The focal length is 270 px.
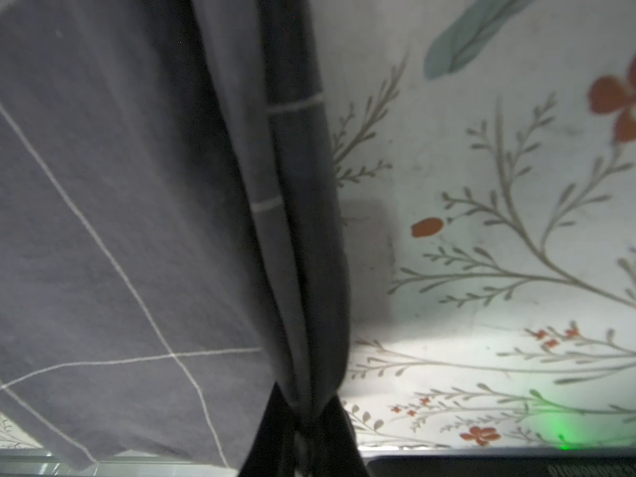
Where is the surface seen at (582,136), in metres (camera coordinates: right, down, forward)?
(0.062, -0.022, 0.065)

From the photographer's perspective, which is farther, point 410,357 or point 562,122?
point 410,357

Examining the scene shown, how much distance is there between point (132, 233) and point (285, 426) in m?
0.063

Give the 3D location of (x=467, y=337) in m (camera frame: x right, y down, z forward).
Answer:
(0.054, 0.033, 0.099)

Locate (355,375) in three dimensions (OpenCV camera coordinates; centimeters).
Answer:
(1.6, 5.4, 11.5)

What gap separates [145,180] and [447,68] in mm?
76

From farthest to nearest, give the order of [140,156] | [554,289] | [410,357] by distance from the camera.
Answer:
1. [410,357]
2. [554,289]
3. [140,156]

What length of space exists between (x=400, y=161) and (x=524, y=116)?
29 millimetres

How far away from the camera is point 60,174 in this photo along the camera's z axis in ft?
0.216

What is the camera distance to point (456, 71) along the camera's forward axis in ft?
0.201

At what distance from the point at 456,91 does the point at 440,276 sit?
50mm

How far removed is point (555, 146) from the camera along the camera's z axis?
6.7 cm

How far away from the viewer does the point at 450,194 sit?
2.94 inches

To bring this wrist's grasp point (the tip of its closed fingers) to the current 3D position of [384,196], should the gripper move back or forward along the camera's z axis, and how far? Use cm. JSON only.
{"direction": "back", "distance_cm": 1.9}

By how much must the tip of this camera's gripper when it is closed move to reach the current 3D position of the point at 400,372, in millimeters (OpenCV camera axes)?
(36, 2, 16)

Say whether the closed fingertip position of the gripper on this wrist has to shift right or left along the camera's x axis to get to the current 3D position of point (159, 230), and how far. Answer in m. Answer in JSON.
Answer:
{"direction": "left", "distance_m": 0.040}

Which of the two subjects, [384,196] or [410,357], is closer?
[384,196]

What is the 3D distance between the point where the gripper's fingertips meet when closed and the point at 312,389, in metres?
0.021

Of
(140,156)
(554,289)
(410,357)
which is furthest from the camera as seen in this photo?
(410,357)

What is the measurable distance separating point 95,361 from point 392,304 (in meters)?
0.116

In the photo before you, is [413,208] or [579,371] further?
[579,371]

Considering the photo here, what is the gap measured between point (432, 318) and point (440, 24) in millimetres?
80

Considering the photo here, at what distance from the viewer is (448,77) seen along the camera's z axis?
62 mm

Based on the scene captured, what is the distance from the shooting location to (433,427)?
0.127 meters

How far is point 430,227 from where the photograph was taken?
0.263 ft

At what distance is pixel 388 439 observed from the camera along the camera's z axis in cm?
13.5

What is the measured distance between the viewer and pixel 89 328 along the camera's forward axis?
0.304 ft
